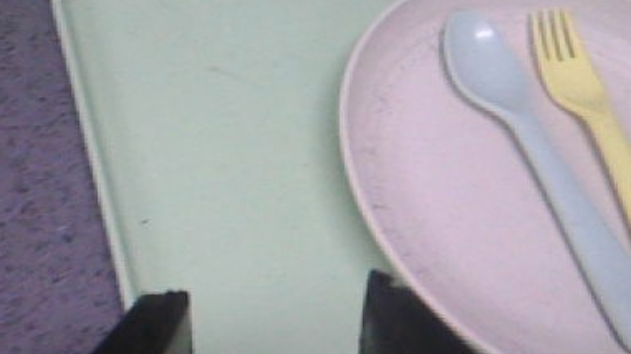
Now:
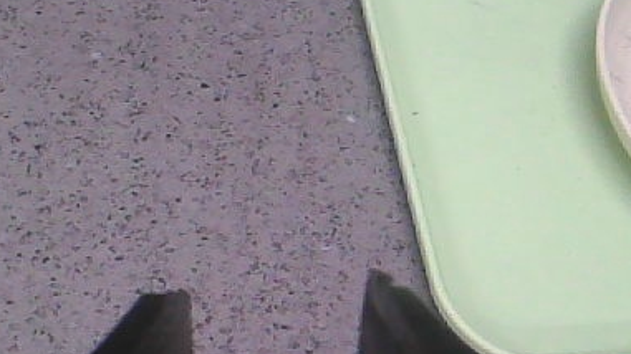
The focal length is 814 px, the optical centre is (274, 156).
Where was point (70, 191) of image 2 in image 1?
out of view
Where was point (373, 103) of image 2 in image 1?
[94, 213]
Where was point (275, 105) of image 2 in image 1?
out of view
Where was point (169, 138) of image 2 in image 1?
out of view
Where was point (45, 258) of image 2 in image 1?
out of view
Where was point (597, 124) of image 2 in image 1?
[352, 205]
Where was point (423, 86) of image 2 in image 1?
[154, 184]
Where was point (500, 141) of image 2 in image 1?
[246, 242]
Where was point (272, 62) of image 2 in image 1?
out of view
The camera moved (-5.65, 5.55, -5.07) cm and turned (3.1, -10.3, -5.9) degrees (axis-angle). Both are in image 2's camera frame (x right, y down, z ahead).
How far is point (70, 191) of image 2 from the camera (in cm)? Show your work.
Match in image 1: out of view, so can't triangulate
Depth by eye ≈ 30.8 cm
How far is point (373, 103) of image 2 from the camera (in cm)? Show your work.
Match in image 1: (94, 213)
Lens distortion: small
Corrected for the turn = (94, 213) rotated by (-3.1, 10.3, 5.9) degrees = (235, 245)
Shift in y = 245 - 103 = 142 px
Pixels from centre = 245 - 156 = 89 px
Depth = (focal length × move down - pixels from centre × move ahead) / shift = (814 × 5.55 - 89 × (-5.07)) / 142 = (4517.7 - (-451.23)) / 142 = 4968.93 / 142 = 35.0 cm
